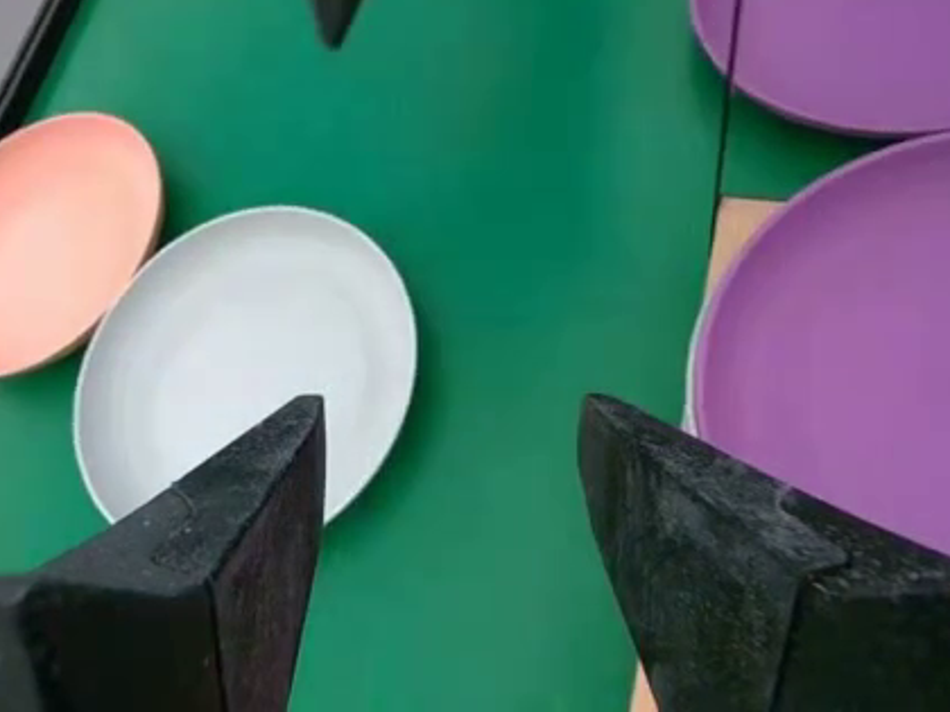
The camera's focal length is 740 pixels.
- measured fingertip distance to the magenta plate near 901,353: 226 millimeters
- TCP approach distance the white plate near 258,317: 289 millimeters
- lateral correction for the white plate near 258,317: left
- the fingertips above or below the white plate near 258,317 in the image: below
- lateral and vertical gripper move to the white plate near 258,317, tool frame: left 86 millimeters, then down 87 millimeters
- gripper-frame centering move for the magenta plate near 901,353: right 170 millimeters, then down 46 millimeters
